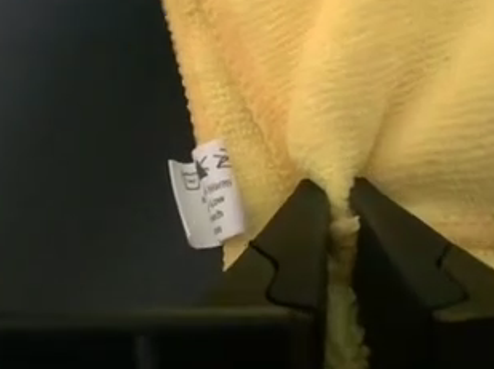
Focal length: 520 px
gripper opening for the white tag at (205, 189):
0.013 meters.
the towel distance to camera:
0.107 meters.
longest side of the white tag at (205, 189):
0.020 meters.
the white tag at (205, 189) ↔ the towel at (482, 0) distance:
0.069 meters.
